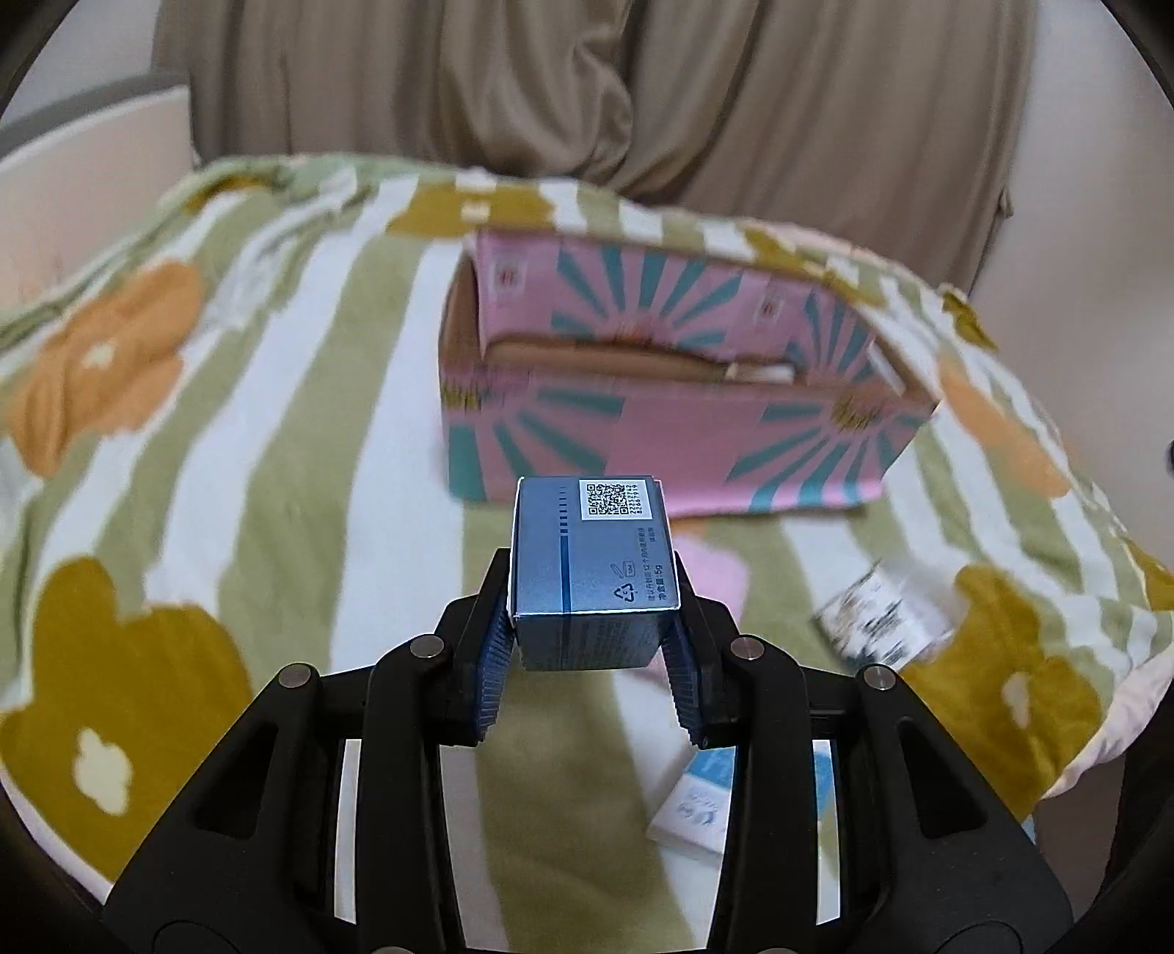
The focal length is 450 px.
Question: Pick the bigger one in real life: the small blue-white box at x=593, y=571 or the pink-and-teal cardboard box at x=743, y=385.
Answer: pink-and-teal cardboard box

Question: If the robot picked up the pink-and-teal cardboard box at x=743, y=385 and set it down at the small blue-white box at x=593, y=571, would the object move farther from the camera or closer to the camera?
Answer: closer

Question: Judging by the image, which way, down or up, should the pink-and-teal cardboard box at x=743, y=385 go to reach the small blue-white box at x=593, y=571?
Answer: down

